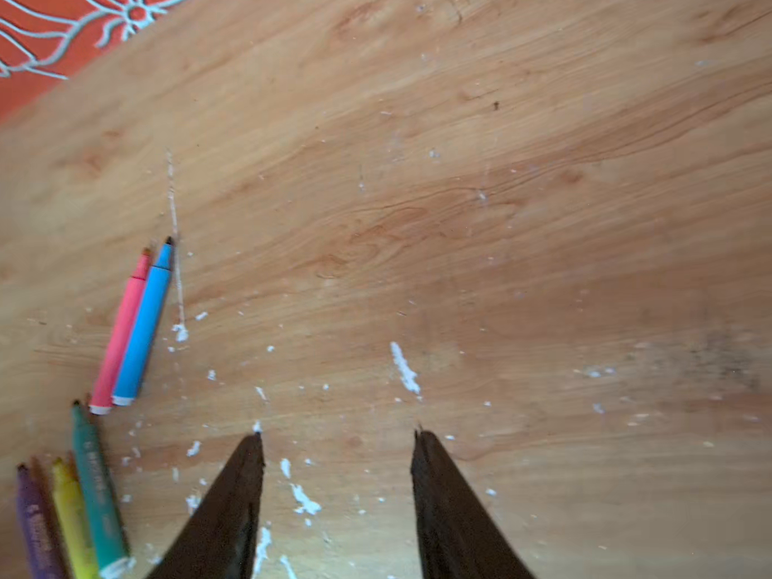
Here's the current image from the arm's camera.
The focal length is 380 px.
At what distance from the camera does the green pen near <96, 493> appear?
About 26.2 centimeters.
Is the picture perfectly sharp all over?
No, it looks somewhat soft, with blurry areas toward the edges.
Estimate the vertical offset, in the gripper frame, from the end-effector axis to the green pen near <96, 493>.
Target offset 18.0 centimeters down.
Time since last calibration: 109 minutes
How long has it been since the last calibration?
It has been 109 minutes since the last calibration.
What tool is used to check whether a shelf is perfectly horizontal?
A spirit level
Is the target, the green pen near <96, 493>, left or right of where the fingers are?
Going by the photo, left.
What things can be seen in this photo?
Several colored markers, a worn wooden surface, part of a red patterned item and two dark gripper fingers are in view.
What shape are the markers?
They are long, thin cylinders with narrow tips.
